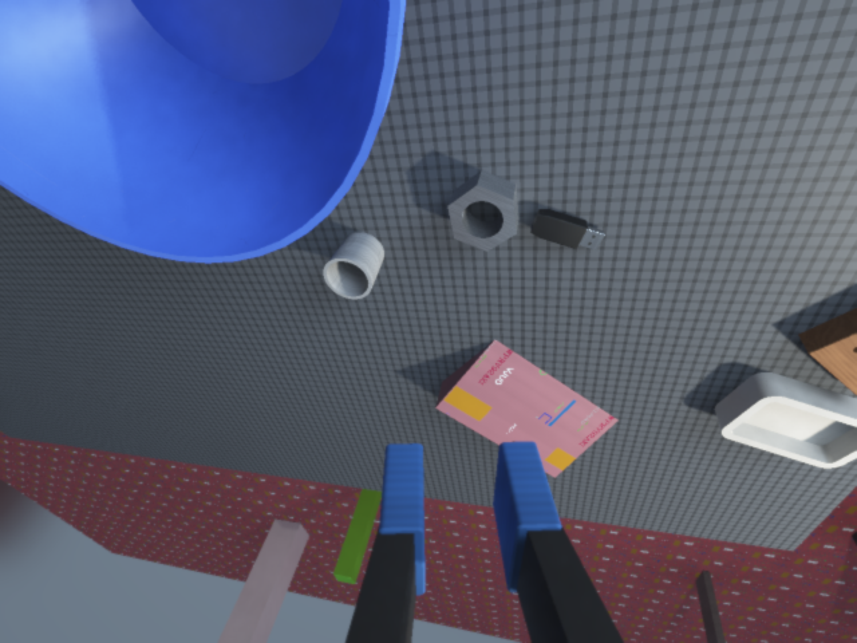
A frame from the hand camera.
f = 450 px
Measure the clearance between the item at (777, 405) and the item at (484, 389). 7.3 cm
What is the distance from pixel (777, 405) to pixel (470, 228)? 26.8 cm
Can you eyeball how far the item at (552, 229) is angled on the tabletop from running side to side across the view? 12°
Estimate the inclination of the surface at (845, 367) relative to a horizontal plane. 0°
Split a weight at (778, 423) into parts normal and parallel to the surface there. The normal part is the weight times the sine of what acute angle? 89°
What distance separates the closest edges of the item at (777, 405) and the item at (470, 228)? 21.3 cm
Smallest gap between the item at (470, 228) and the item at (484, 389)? 9.7 cm
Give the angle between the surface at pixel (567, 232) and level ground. 0°
